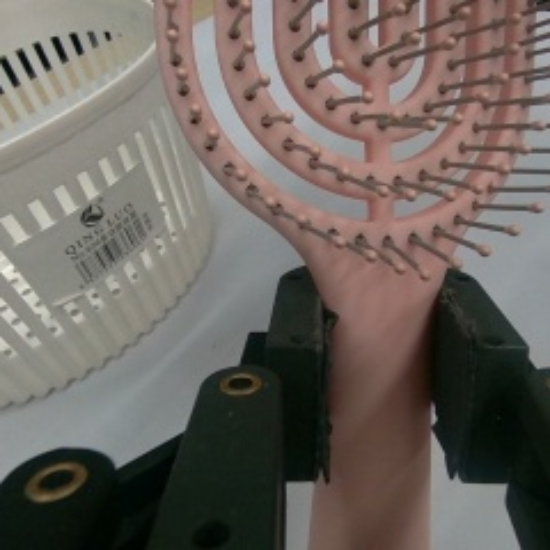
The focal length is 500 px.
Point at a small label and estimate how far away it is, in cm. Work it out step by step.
Position in the image: (67, 257)
Edges: (30, 281), (154, 199)
Apparent size = √((154 − 30)² + (281 − 199)²) = 149 px
True size ≈ 4.9 cm
Depth = focal length × true size / apparent size = 500 × 4.9 / 149 = 16.4 cm
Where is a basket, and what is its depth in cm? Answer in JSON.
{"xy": [28, 218], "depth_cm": 14.2}
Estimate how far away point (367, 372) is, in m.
0.087
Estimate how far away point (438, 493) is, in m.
0.166
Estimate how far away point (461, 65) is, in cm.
7.5
